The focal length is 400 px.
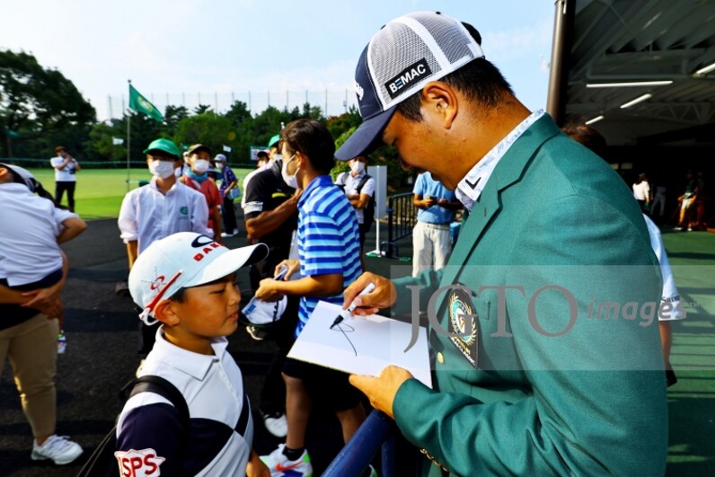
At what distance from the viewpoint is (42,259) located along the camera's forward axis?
278 centimetres

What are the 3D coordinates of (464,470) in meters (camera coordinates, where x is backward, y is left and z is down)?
(-0.85, -0.23, 0.49)

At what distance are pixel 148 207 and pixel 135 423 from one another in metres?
3.44

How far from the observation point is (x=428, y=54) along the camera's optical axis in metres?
1.12

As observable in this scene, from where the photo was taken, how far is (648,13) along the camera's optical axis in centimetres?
693

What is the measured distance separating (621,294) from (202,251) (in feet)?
4.81

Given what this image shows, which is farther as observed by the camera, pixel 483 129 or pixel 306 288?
pixel 306 288

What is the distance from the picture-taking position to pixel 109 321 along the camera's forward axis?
5438 millimetres

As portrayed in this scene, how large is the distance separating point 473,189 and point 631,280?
481 millimetres

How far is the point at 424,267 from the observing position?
6.11 m

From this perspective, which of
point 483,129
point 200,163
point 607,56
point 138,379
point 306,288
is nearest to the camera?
point 483,129

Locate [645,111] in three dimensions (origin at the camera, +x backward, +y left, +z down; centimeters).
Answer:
(-1725, -1247, -549)

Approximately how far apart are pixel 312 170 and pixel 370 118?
130 cm

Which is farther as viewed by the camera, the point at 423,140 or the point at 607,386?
the point at 423,140

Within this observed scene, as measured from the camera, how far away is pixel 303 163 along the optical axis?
2541mm

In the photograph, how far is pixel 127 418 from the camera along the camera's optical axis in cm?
128

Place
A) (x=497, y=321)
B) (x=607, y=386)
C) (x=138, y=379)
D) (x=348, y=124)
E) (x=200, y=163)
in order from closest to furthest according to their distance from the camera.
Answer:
(x=607, y=386) < (x=497, y=321) < (x=138, y=379) < (x=200, y=163) < (x=348, y=124)

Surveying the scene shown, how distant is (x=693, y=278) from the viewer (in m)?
7.47

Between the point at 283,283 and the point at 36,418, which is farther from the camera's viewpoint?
the point at 36,418

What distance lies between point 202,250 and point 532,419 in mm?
1355

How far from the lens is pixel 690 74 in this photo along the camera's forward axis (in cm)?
999

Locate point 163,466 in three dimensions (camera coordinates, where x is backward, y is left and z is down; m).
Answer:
(-1.28, 0.63, 0.73)

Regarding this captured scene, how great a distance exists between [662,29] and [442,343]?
9723mm
